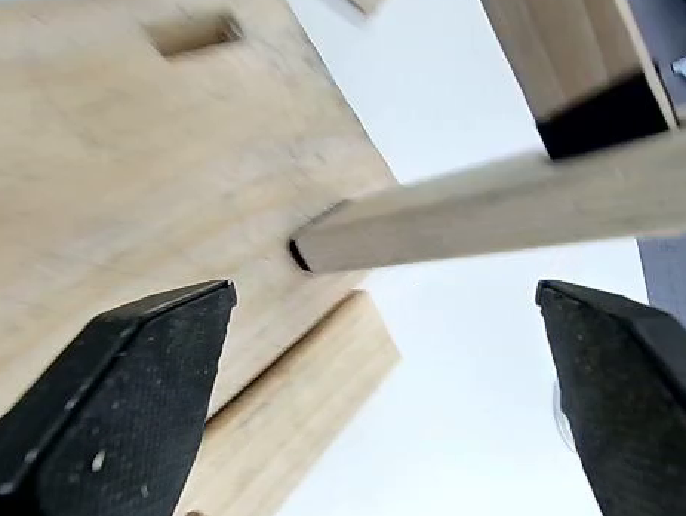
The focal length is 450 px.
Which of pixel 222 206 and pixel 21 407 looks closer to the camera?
pixel 21 407

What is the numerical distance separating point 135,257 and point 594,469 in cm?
12.7

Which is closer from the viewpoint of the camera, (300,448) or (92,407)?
(92,407)

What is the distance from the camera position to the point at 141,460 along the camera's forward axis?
0.231 ft

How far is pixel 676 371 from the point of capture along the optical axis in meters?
0.060

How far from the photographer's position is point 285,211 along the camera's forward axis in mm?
164

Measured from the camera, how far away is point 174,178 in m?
0.148

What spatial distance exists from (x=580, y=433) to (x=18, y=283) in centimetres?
13.7

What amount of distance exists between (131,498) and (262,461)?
3.14 inches

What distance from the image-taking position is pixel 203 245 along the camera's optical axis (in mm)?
148

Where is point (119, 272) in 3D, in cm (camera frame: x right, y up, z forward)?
(-6.3, -0.4, 13.5)

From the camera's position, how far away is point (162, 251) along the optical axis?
14.1cm

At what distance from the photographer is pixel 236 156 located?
16.0cm

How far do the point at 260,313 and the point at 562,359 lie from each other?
0.097 metres

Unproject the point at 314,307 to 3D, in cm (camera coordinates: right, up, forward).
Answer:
(-1.0, -1.8, 16.3)

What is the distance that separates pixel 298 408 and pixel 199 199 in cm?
7.6

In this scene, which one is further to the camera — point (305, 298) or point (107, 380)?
point (305, 298)

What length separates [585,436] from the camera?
0.078m

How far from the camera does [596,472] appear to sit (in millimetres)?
75

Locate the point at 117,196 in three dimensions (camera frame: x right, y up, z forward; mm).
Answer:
(-65, 18, 139)
